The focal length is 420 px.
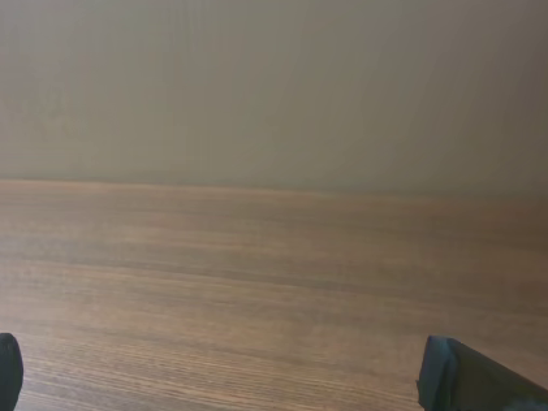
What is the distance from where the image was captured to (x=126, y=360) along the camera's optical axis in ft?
1.095

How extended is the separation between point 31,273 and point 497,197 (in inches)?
23.69

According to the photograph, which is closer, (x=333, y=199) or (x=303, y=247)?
(x=303, y=247)

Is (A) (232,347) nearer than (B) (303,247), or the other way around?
(A) (232,347)

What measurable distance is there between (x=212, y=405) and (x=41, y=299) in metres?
0.221

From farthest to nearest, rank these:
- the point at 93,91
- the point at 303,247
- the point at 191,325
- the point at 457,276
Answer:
the point at 93,91 → the point at 303,247 → the point at 457,276 → the point at 191,325

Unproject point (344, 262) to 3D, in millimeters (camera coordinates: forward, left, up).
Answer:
(466, -74, -61)

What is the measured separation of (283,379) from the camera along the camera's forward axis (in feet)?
1.057

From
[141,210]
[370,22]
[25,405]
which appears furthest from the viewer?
[141,210]

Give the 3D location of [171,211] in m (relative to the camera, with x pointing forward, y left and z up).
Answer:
(0.577, 0.144, -0.008)

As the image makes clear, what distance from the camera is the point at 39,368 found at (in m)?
0.323

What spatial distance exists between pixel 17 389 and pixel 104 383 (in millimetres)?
256

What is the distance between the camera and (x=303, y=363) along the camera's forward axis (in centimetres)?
33.6

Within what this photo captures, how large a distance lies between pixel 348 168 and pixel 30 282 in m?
0.439

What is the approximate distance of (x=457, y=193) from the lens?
61.8 centimetres

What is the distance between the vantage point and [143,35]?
57.4cm

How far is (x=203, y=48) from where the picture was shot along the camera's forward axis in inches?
22.60

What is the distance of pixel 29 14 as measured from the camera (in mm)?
578

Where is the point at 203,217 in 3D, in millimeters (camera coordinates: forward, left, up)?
(560, 95, -17)

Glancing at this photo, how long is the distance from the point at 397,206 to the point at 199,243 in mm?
271

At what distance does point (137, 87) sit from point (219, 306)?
37.7 cm

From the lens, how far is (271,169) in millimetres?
641

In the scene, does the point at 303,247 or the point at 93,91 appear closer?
the point at 303,247
